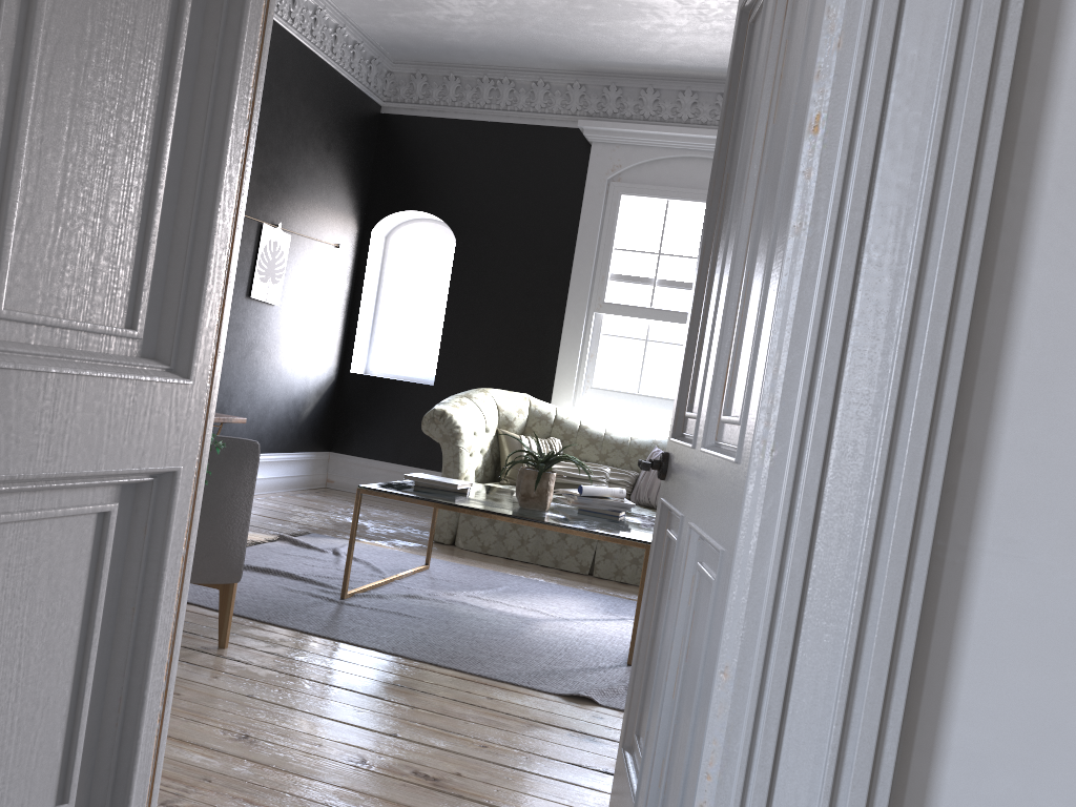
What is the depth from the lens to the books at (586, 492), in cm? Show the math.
Opposite edges: (558, 490), (625, 495)
True size across the view ~ 36.5 cm
Size in pixels = sqrt((625 - 558)**2 + (495 - 490)**2) = 67 px
Focal length ~ 930 px
Depth = focal length * true size / size in pixels = 930 * 36.5 / 67 = 506.6 cm
